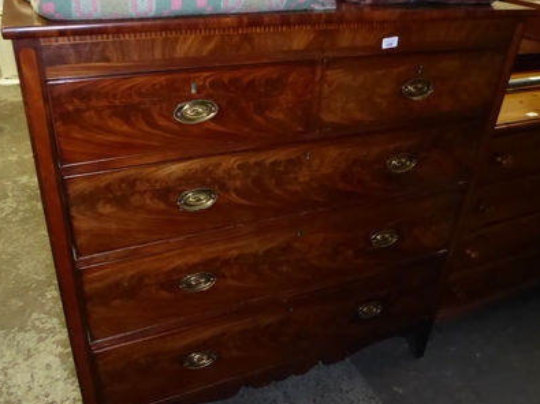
Width-wise, the dark wood furniture at pixel (253, 187) comes in at 3.8 ft.
